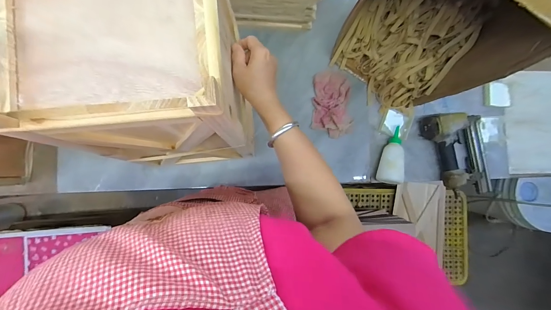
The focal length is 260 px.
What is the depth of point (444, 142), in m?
0.653
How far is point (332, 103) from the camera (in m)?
0.664
